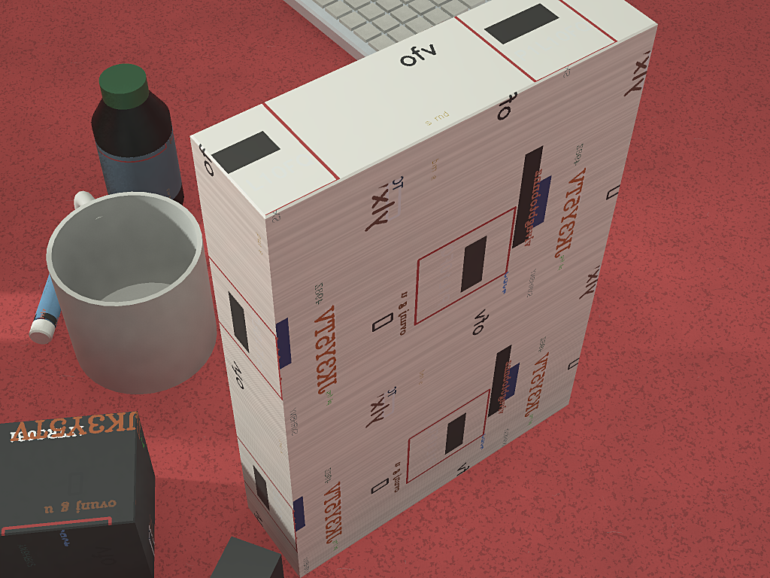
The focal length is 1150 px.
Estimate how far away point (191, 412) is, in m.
0.70
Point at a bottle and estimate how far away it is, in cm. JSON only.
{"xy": [135, 136], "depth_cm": 74.4}
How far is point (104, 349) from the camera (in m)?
0.68
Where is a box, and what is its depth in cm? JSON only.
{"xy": [414, 256], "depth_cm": 49.2}
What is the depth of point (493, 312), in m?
0.57
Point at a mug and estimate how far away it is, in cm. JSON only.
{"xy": [130, 267], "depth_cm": 75.1}
